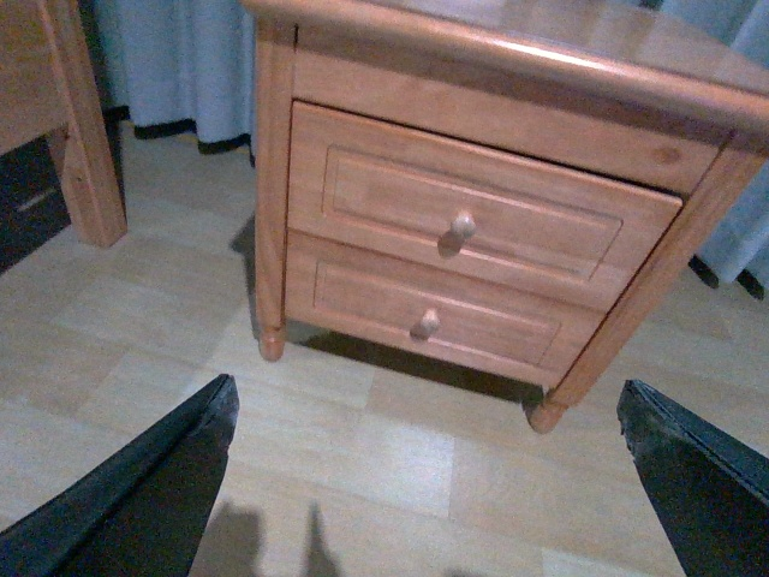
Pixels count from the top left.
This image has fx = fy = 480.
**Question:** Measured from the camera, what are the coordinates of the round wooden knob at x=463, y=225 along x right, y down, z forward? Please use centimeters.
**Answer:** (7.6, -6.8, 46.4)

